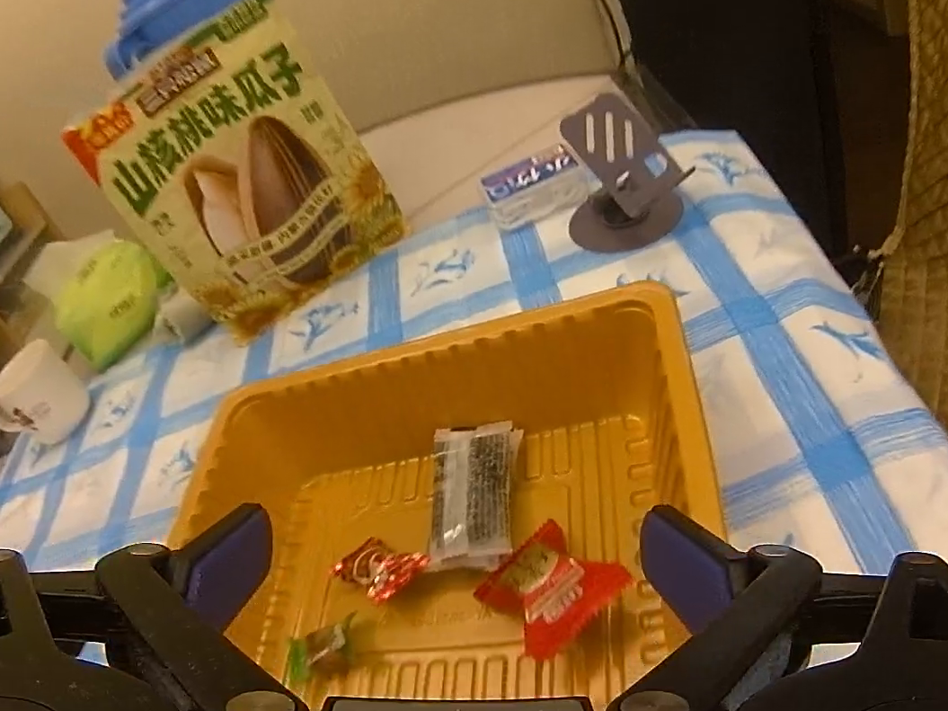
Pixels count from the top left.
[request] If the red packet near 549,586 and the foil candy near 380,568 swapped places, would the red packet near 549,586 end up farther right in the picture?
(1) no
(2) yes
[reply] 1
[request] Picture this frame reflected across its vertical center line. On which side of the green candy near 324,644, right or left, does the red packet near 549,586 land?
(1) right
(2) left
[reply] 2
